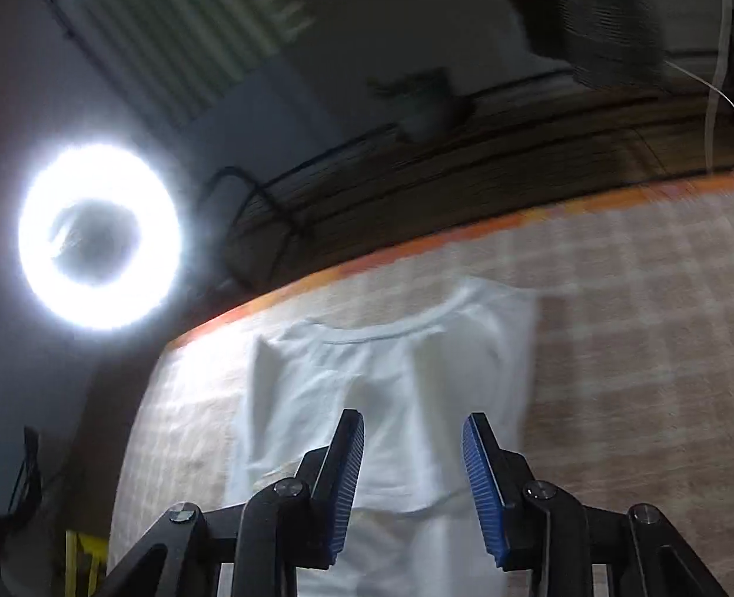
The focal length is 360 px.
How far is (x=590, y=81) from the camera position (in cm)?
34.4

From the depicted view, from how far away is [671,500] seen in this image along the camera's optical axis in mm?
110

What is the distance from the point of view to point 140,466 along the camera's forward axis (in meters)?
0.428

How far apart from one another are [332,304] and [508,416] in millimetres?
207

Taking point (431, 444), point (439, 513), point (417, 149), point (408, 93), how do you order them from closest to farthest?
point (439, 513) → point (431, 444) → point (408, 93) → point (417, 149)

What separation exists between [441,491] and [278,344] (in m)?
0.231

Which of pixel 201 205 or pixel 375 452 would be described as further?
pixel 201 205

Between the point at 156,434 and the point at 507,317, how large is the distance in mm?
489

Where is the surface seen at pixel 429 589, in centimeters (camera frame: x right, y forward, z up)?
(2.9, 14.7, -15.5)

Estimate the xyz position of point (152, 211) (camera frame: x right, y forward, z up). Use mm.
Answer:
(-298, 429, 123)

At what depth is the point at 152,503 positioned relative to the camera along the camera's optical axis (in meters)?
0.356

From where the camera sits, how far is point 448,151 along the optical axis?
634mm

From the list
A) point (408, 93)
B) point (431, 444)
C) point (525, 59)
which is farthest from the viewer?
point (525, 59)

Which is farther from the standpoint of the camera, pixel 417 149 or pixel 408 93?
pixel 417 149

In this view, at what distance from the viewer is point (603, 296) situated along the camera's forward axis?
0.201m

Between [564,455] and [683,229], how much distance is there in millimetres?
190

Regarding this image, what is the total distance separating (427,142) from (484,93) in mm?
194

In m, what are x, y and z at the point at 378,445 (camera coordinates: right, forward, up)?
(0.006, 0.229, -0.098)

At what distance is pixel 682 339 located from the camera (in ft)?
0.502

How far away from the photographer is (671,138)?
60.4 centimetres

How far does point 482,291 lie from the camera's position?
10.22 inches

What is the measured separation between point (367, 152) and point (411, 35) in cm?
50.3

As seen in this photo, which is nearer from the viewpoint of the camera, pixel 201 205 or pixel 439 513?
pixel 439 513
